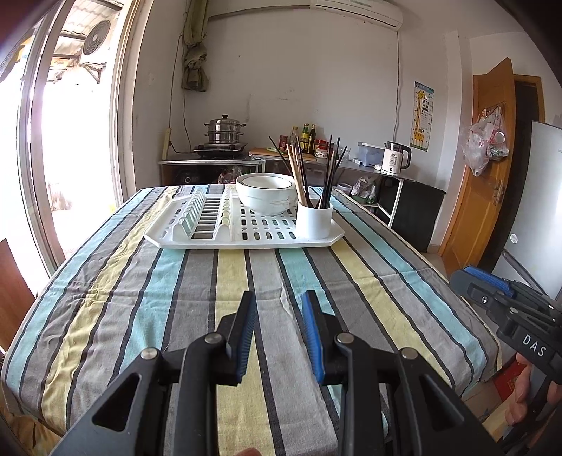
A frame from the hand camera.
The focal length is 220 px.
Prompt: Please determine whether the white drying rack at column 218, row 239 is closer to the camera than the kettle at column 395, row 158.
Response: Yep.

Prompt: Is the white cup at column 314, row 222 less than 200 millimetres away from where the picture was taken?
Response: Nope.

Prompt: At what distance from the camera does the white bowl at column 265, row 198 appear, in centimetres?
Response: 44.7 centimetres.

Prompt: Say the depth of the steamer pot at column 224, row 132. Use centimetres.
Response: 135.5 centimetres.

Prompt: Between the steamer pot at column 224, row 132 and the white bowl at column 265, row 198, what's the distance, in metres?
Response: 1.189 metres.

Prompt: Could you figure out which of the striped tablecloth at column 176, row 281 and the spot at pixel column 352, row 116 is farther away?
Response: The spot at pixel column 352, row 116.

